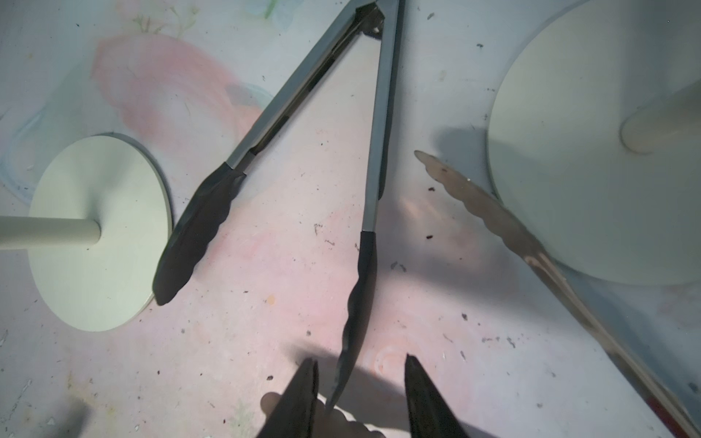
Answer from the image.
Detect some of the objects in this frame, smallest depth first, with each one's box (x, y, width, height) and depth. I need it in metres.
1. white round stand: [488, 0, 213, 285], 0.130 m
2. black-tipped metal tongs: [153, 0, 251, 407], 0.157 m
3. white round stand: [0, 136, 171, 195], 0.188 m

